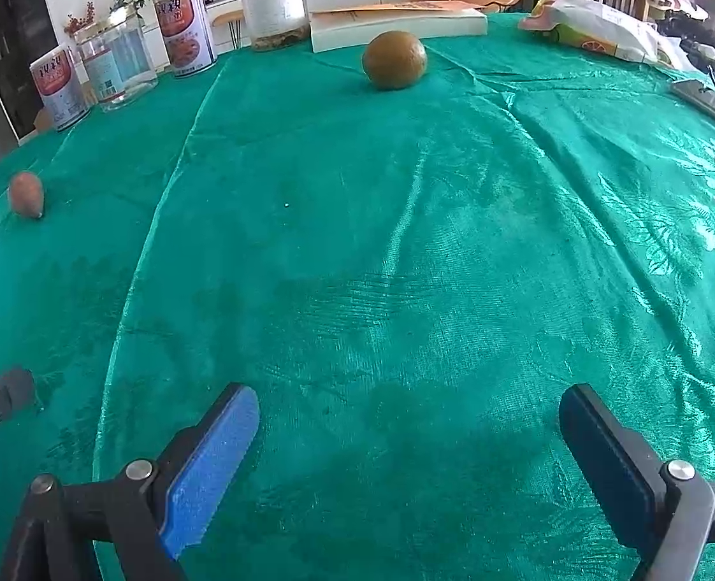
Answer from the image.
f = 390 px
Along the camera's depth axis, how much farther is the flat white box near (400, 21) than the spot at pixel (619, 91)? A rough figure will do. ~10 centimetres
please estimate depth for the spot at pixel (478, 258)
A rough figure will do. ~16 centimetres
Say which is more distant from the camera: the spot at pixel (268, 525) or the spot at pixel (265, 46). The spot at pixel (265, 46)
Estimate, in the real 3D scene, the distance from the spot at pixel (226, 295) to the flat white box near (400, 21). A rough figure will do. ~37 centimetres
I'd like the distance from the camera to the spot at pixel (483, 313). A rough figure will do. ~14 centimetres
How far from the spot at pixel (268, 525) is the spot at pixel (265, 46)? A rough figure will do. ~50 centimetres
Where along the depth axis is the spot at pixel (226, 295), counting from the camera? A rough figure will do. ~17 centimetres
